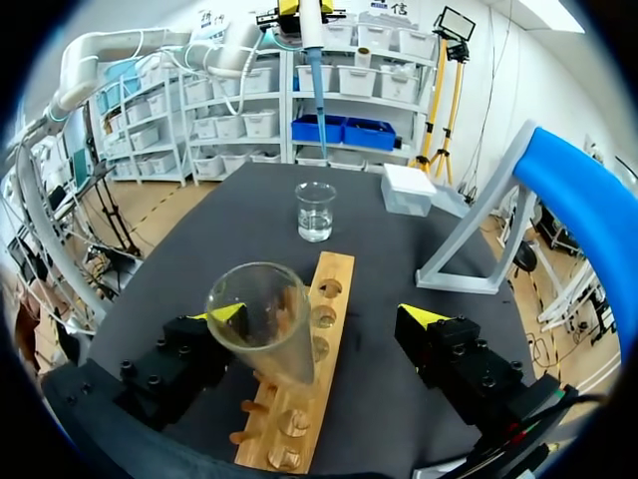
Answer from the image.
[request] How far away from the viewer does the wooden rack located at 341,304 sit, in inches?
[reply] About 7in.
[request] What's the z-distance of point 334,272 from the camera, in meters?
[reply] About 0.20m.
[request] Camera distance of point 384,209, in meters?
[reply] About 0.45m.
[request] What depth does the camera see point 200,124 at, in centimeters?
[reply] About 172cm.
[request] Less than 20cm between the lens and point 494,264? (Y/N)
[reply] N.
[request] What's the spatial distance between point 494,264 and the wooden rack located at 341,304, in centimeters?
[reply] About 37cm.
